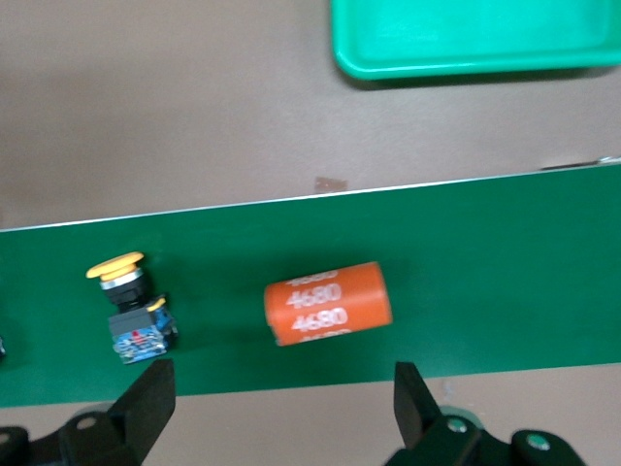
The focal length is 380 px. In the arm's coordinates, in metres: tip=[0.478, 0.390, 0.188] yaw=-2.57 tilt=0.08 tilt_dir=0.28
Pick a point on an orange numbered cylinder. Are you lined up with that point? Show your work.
Orange numbered cylinder: pixel (328, 301)
Where the gripper would land: (301, 326)
Gap right in the picture ~ 0.016 m
Gap up in the picture ~ 0.015 m
Picture right, in the arm's axes = (cos(yaw), sin(yaw)) = (cos(-2.57), sin(-2.57)) = (-0.841, -0.541)
Picture up, in the arm's axes = (-sin(yaw), cos(yaw)) = (0.541, -0.841)
Move = gap right * picture right + gap up * picture up = 0.016 * (-0.841, -0.541) + 0.015 * (0.541, -0.841) = (-0.005, -0.021) m
Goal = tip + move = (0.478, 0.390) + (-0.005, -0.021) = (0.473, 0.369) m
Length of the move = sqrt((-0.005)**2 + (-0.021)**2) = 0.022 m
Lined up (within 0.02 m)? 0.022 >= 0.02, so no
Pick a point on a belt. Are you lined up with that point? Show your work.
Belt: pixel (486, 252)
Where the gripper would land: (301, 326)
Gap right in the picture ~ 0.130 m
Gap up in the picture ~ 0.034 m
Picture right, in the arm's axes = (cos(yaw), sin(yaw)) = (cos(-2.57), sin(-2.57)) = (-0.841, -0.541)
Picture up, in the arm's axes = (-sin(yaw), cos(yaw)) = (0.541, -0.841)
Move = gap right * picture right + gap up * picture up = 0.130 * (-0.841, -0.541) + 0.034 * (0.541, -0.841) = (-0.091, -0.099) m
Goal = tip + move = (0.478, 0.390) + (-0.091, -0.099) = (0.387, 0.291) m
Length of the move = sqrt((-0.091)**2 + (-0.099)**2) = 0.134 m
Lined up (within 0.02 m)? 0.134 >= 0.02, so no
